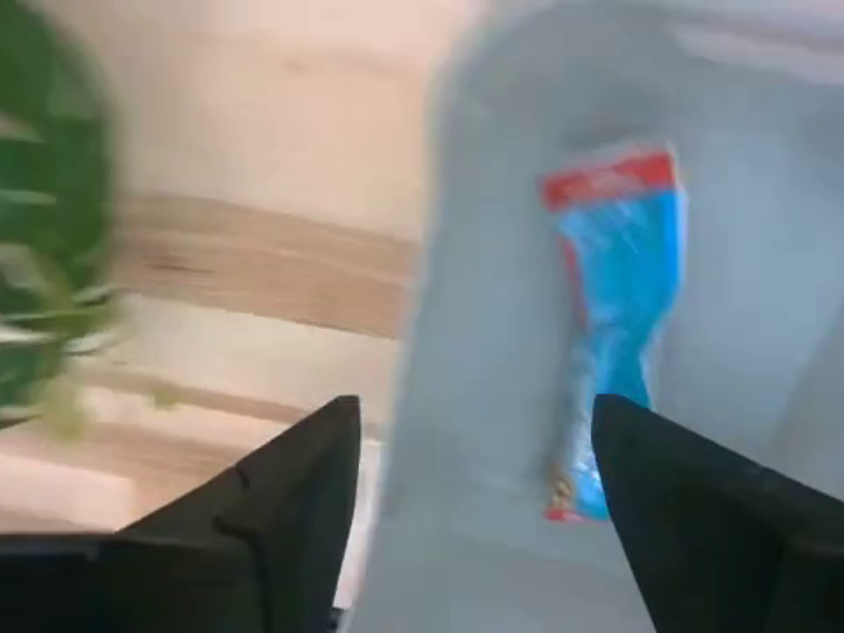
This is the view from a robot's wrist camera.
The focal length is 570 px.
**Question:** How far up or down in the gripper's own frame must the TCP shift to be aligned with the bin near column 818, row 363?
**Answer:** Go 2.4 cm down.

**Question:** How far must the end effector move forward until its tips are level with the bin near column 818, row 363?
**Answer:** About 7.7 cm along the axis.

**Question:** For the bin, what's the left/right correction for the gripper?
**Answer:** I'd say 12.1 cm right.

